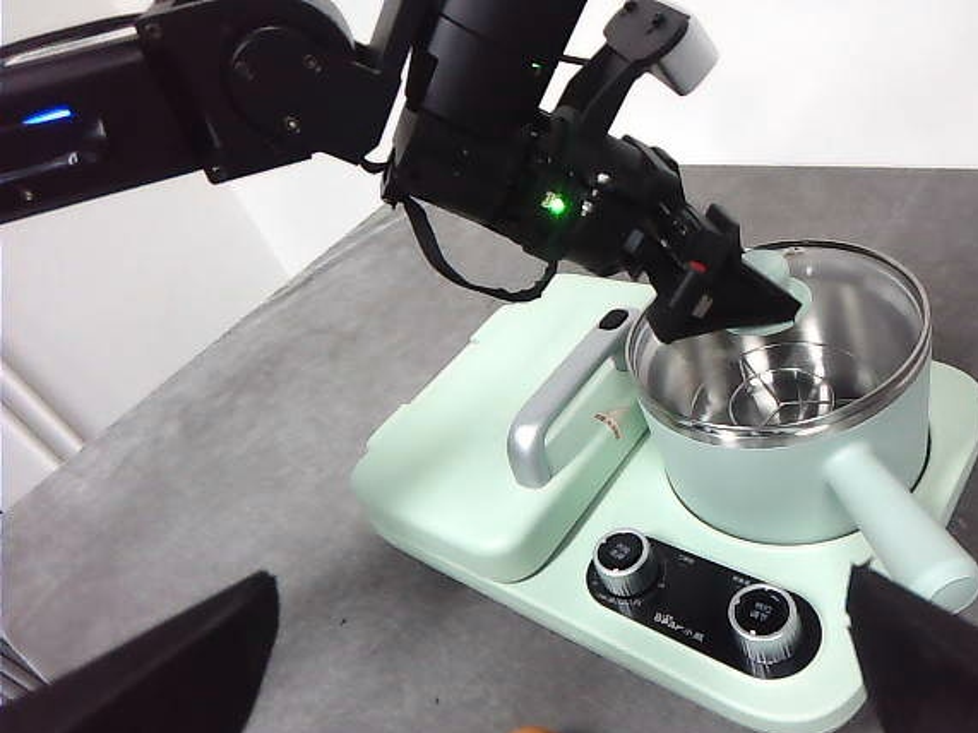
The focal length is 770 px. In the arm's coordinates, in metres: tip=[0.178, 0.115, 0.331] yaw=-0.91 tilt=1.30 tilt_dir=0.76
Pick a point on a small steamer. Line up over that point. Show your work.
Small steamer: pixel (792, 459)
Where the gripper would land: below the picture
Gap right in the picture ≈ 0.055 m
Gap up in the picture ≈ 0.199 m
Picture right, in the arm's axes = (cos(yaw), sin(yaw)) = (cos(-0.91), sin(-0.91)) = (0.614, -0.790)
Picture up, in the arm's axes = (-sin(yaw), cos(yaw)) = (0.790, 0.614)
Move = gap right * picture right + gap up * picture up = 0.055 * (0.614, -0.790) + 0.199 * (0.790, 0.614) = (0.191, 0.079) m
Target = tip + move = (0.178, 0.115) + (0.191, 0.079) = (0.369, 0.194) m
Length of the move = sqrt(0.191^2 + 0.079^2) = 0.207 m
Lined up before moving (within 0.02 m)? 0.207 >= 0.02, so no
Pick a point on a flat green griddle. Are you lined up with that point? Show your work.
Flat green griddle: pixel (482, 446)
Where the gripper would land: below the picture
Gap right in the picture ≈ -0.127 m
Gap up in the picture ≈ 0.308 m
Picture right, in the arm's axes = (cos(yaw), sin(yaw)) = (cos(-0.91), sin(-0.91)) = (0.614, -0.790)
Picture up, in the arm's axes = (-sin(yaw), cos(yaw)) = (0.790, 0.614)
Move = gap right * picture right + gap up * picture up = -0.127 * (0.614, -0.790) + 0.308 * (0.790, 0.614) = (0.165, 0.289) m
Target = tip + move = (0.178, 0.115) + (0.165, 0.289) = (0.343, 0.404) m
Length of the move = sqrt(0.165^2 + 0.289^2) = 0.333 m
Lined up (within 0.02 m)? 0.333 >= 0.02, so no
